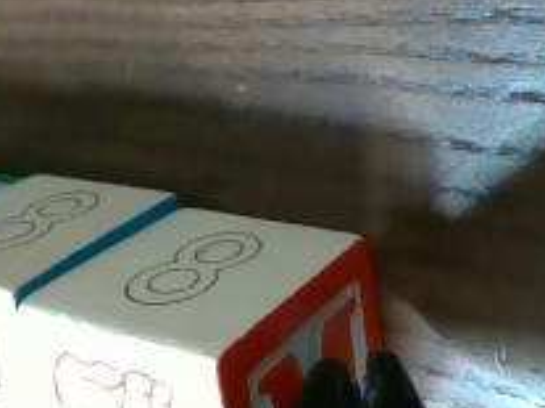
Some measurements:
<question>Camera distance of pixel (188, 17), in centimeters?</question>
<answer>Depth: 10.7 centimeters.</answer>
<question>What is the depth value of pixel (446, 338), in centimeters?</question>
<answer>Maybe 10.3 centimeters.</answer>
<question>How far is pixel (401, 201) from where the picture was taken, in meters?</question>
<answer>I'd estimate 0.099 meters.</answer>
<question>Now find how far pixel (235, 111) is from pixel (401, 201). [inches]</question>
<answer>My estimate is 1.0 inches.</answer>
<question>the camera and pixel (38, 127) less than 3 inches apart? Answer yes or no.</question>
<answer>No.</answer>
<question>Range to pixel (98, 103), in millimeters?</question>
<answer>That's 125 millimeters.</answer>
